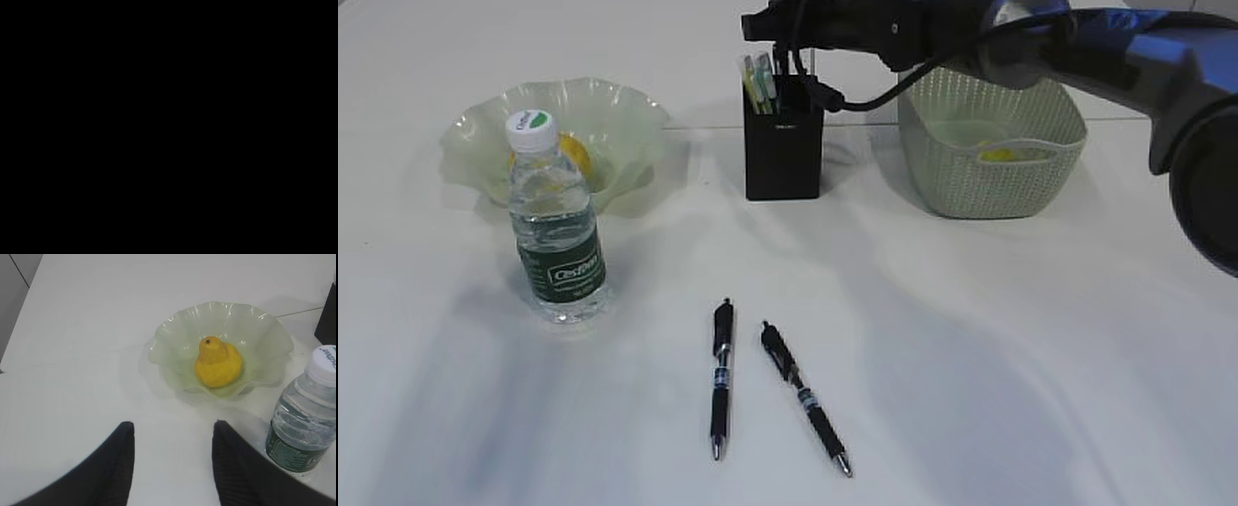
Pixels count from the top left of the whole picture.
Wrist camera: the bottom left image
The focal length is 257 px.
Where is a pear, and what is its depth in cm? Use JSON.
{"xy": [218, 363], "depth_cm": 37.6}
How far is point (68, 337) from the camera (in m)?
0.56
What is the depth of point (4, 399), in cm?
46.4
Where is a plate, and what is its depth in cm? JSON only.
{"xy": [173, 348], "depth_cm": 46.4}
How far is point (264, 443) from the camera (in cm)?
34.7
